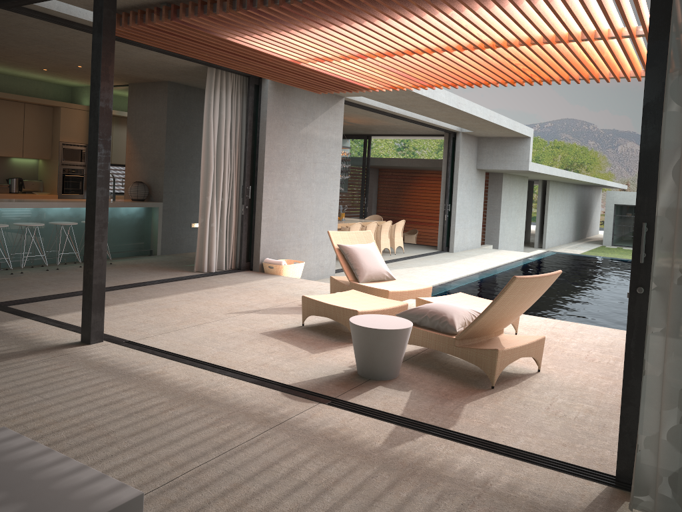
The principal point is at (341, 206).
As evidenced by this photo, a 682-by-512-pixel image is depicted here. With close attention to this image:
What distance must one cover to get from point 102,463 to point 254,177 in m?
6.46

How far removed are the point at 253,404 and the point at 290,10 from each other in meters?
3.03

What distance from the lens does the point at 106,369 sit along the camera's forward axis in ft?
13.5

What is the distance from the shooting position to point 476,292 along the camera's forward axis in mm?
9965

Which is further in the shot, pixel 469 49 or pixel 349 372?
pixel 469 49

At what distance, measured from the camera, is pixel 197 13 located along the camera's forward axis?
17.0 feet

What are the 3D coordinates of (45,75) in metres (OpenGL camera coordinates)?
(-5.01, 2.23, -9.99)

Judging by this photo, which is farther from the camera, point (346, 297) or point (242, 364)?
point (346, 297)

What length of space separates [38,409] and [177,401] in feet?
2.52

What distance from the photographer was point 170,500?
2499mm

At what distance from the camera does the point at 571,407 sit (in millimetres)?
3911

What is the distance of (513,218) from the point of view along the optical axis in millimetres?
20880

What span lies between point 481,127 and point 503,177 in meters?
5.59

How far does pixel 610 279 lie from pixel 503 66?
780 cm

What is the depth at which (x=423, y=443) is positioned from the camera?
10.5 feet

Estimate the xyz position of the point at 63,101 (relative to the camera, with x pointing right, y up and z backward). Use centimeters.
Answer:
(-527, 199, -1119)

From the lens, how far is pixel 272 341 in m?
5.14

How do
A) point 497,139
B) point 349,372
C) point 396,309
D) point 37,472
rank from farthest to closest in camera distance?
point 497,139, point 396,309, point 349,372, point 37,472

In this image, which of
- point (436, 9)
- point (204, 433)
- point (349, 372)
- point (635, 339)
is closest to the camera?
point (635, 339)

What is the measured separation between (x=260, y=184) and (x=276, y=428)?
5.88 m

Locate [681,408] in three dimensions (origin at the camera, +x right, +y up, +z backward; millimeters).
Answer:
(1388, -823, -2403)

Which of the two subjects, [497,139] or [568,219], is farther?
[568,219]

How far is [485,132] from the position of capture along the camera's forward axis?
51.1ft
